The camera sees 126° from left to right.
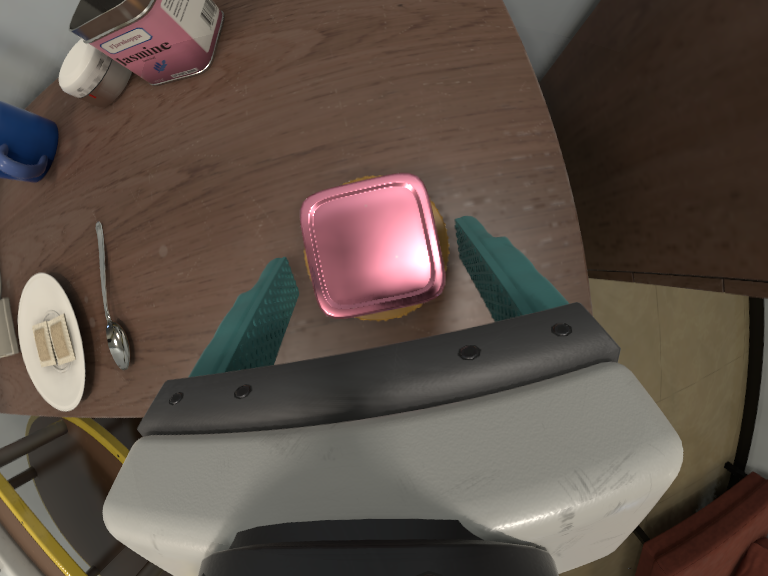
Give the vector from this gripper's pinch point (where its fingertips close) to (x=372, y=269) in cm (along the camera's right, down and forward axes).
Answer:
(-0.1, 0.6, 1.2)

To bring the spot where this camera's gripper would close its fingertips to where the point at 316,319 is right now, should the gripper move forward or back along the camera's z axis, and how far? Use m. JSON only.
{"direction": "forward", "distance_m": 0.056}

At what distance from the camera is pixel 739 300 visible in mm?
952

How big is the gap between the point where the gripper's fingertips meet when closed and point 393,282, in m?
0.021

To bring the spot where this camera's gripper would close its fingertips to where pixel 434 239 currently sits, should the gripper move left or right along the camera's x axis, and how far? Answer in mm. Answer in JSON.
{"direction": "right", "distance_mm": 34}

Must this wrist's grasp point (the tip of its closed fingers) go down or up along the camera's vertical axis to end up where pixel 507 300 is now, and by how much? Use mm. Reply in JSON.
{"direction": "down", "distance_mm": 20}

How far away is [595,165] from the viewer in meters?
0.517

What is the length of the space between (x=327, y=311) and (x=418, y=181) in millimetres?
91

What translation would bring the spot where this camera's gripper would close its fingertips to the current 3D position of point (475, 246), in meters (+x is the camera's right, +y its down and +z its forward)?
(0.043, -0.001, -0.045)

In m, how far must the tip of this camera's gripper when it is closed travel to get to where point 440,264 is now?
0.038

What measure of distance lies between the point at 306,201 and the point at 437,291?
92 millimetres

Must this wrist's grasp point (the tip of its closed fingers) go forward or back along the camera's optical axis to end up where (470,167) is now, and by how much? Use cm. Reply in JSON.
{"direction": "forward", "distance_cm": 4.2}

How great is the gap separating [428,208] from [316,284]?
7.7cm

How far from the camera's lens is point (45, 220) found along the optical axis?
0.831 ft

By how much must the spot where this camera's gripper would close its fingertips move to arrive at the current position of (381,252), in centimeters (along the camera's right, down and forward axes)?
(0.4, -0.3, 1.1)

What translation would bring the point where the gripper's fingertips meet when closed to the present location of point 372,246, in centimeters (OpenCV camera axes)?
(-0.1, -0.7, 1.1)

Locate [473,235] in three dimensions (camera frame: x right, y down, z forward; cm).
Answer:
(4.0, -2.3, 15.0)

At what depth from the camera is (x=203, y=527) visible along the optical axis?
1.64 inches

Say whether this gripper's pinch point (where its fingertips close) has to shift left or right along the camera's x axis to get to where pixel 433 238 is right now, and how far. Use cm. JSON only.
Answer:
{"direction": "right", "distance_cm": 3.3}

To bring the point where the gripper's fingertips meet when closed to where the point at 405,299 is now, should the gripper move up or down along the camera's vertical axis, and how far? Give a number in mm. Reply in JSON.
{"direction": "down", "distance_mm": 23}
